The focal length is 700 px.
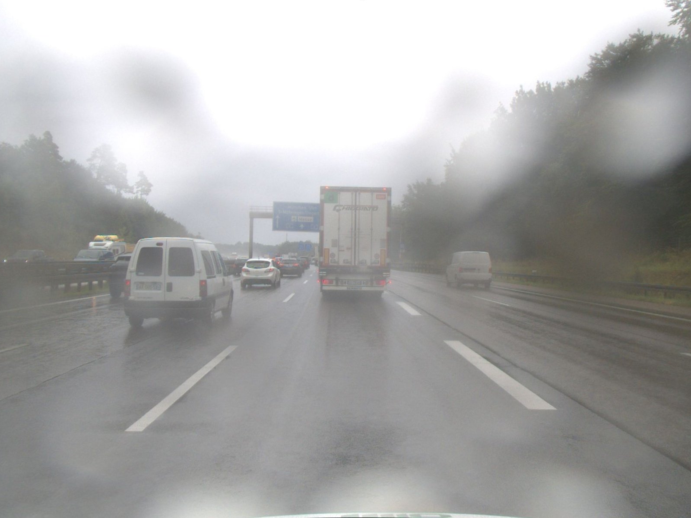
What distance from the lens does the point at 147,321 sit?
14278mm

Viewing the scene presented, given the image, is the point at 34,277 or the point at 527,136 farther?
the point at 527,136

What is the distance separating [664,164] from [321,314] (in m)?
30.0

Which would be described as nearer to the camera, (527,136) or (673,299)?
(673,299)

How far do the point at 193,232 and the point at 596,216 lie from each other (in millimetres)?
50651

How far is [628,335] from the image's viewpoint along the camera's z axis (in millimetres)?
14613

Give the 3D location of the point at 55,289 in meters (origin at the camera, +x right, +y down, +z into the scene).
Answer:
(-10.74, 1.09, 25.99)

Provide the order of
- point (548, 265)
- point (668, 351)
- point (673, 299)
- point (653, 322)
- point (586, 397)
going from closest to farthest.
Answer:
point (586, 397) < point (668, 351) < point (653, 322) < point (673, 299) < point (548, 265)

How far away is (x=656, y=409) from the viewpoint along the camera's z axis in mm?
7247

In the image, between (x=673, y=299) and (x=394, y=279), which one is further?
(x=673, y=299)

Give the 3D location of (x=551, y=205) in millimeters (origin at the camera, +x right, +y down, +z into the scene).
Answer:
(20978, -5219, 70579)

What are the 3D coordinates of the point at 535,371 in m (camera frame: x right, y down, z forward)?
(2.65, 1.49, 9.68)

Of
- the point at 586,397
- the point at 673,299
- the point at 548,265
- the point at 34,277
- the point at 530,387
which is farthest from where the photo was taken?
the point at 548,265

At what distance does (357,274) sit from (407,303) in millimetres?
2046

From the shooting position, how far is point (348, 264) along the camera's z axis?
82.5 ft

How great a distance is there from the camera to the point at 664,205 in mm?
61644

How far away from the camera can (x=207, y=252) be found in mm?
14573

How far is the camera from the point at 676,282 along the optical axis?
105 ft

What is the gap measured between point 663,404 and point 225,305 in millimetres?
11473

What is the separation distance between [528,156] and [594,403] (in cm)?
6302

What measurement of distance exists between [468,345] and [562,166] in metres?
47.5

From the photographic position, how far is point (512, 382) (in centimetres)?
871

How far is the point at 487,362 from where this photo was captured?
10.4 metres
